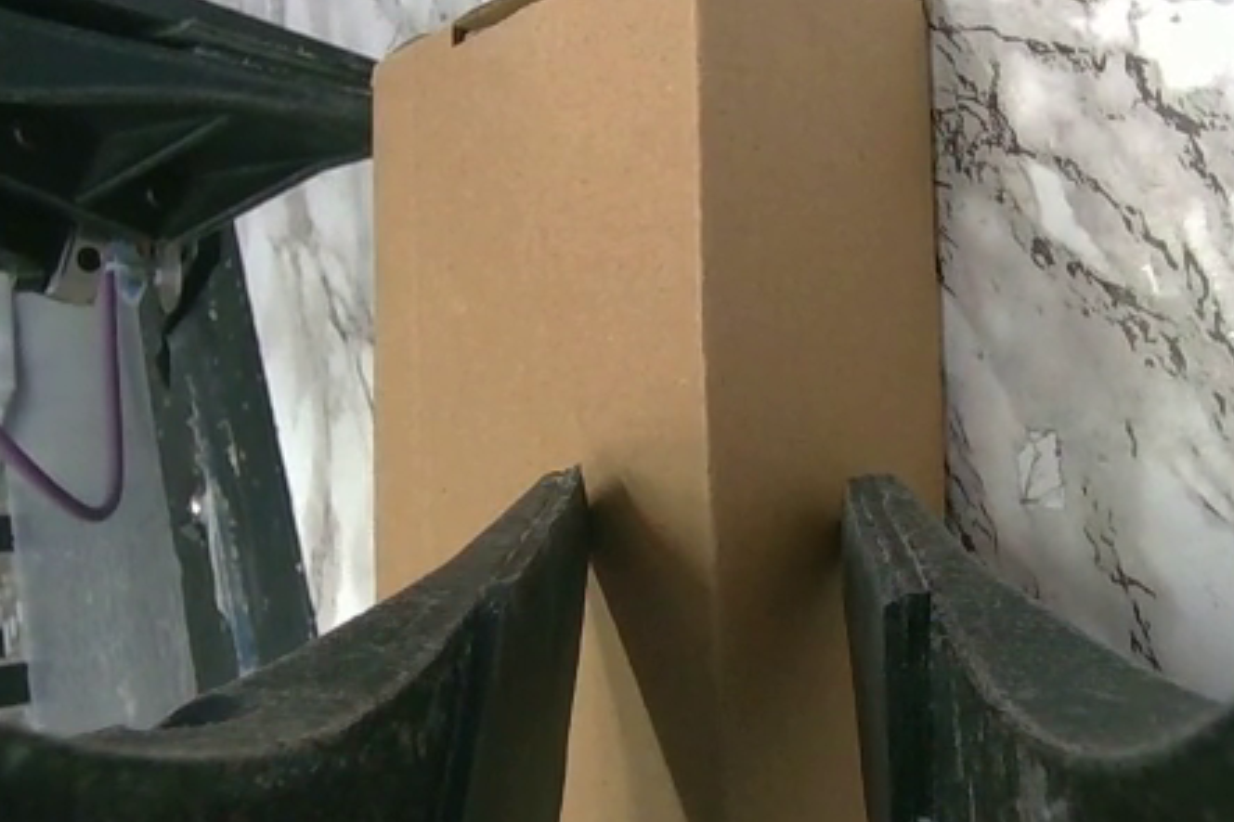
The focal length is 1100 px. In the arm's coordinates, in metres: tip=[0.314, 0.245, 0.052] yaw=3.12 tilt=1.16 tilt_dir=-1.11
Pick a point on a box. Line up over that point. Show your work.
Box: at (655, 213)
Where the gripper would land: (718, 493)
Offset right in the image ≈ 0.002 m
Offset up in the image ≈ 0.036 m
Image right, in the arm's axes = (cos(yaw), sin(yaw)) = (cos(3.12), sin(3.12)) = (-1.000, 0.022)
Image up, in the arm's axes = (-sin(yaw), cos(yaw)) = (-0.022, -1.000)
Move = offset right · image right + offset up · image up = 0.002 · (-1.000, 0.022) + 0.036 · (-0.022, -1.000) = (-0.003, -0.036) m
New position = tip + move = (0.314, 0.245) + (-0.003, -0.036) = (0.311, 0.209) m
Distance to move = √((-0.003)² + (-0.036)²) = 0.036 m
Lined up before the move (within 0.02 m)? 0.036 ≥ 0.02, so no
